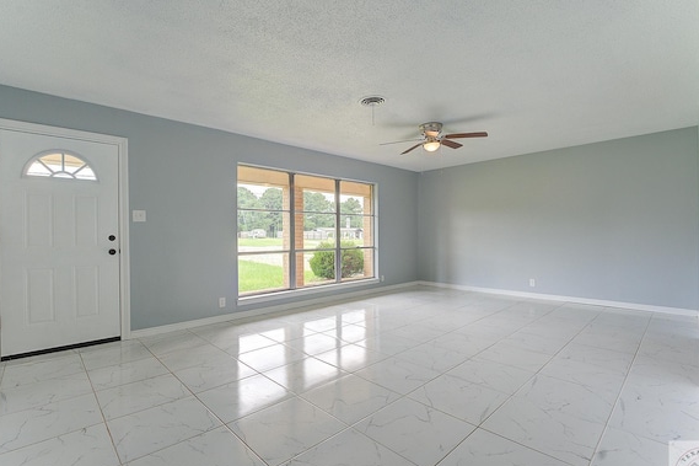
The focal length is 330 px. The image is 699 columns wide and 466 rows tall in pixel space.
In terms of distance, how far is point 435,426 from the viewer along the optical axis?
198 cm

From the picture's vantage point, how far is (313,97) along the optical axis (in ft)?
11.3

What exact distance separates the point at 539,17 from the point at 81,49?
3311mm

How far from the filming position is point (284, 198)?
213 inches

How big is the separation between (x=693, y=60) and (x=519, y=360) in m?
2.88

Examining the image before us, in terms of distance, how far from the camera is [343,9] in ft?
6.97

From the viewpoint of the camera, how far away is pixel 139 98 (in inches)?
136

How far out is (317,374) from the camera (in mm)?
2728

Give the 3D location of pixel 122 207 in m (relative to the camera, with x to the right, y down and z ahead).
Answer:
(-2.52, -0.28, 3.68)

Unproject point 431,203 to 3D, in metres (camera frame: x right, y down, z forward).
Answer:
(1.80, -0.63, 7.30)

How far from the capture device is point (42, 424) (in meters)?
2.00

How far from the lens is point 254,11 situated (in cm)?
215

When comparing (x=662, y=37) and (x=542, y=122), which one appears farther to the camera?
(x=542, y=122)

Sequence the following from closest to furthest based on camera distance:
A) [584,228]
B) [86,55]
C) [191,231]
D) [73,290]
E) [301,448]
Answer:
[301,448]
[86,55]
[73,290]
[191,231]
[584,228]

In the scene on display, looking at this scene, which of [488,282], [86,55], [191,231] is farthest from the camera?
[488,282]

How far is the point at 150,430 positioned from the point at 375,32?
2942 millimetres

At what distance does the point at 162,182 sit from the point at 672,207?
674 centimetres

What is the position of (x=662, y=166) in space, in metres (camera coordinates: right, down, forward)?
(4.37, -0.92, 4.71)

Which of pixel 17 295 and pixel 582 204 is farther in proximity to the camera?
pixel 582 204

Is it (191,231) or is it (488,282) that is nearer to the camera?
(191,231)

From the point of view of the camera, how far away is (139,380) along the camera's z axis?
8.59 ft

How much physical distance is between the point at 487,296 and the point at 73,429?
19.0ft

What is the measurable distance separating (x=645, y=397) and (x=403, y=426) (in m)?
1.78
